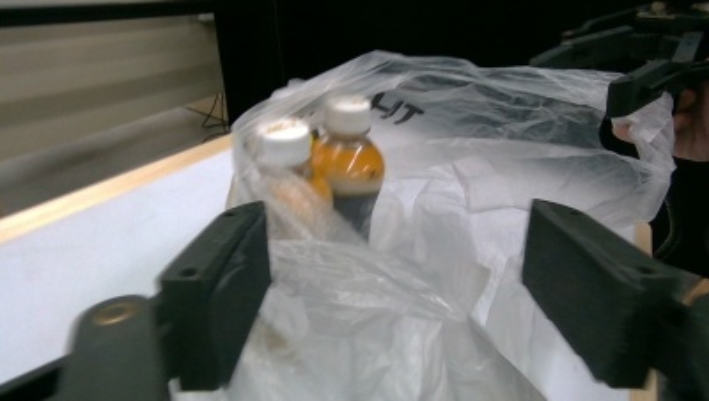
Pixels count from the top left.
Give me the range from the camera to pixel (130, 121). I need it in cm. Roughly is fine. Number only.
163
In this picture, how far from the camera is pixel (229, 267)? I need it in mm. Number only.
77
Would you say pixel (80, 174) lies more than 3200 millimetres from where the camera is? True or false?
false
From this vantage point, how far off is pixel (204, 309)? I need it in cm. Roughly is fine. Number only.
7
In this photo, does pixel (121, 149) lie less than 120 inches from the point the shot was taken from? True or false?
true
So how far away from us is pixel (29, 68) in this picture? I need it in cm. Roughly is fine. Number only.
126
